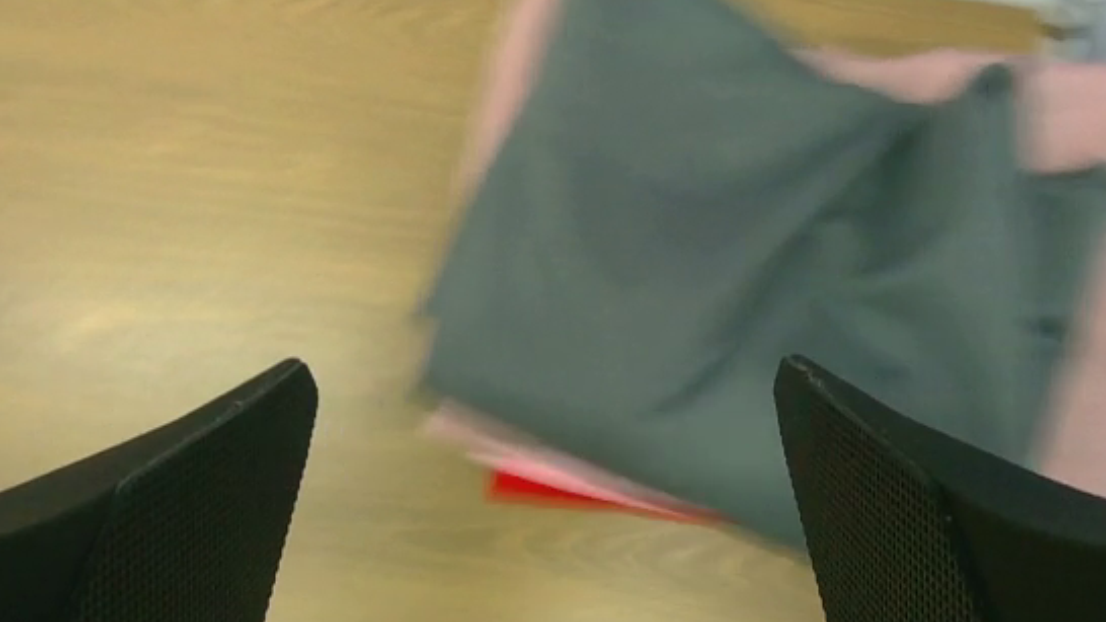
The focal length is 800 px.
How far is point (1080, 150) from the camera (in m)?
0.31
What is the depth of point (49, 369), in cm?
36.6
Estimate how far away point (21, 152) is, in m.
0.38
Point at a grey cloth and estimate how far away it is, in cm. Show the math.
Location: (699, 209)
Opposite edges: (494, 162), (1055, 362)
Size in the image = √((1055 − 494)² + (362 − 162)²) = 596 px
Actual size ≈ 22.4 cm
Distance from the camera = focal length × actual size ÷ size in the image = 800 × 22.4 ÷ 596 = 30.1 cm
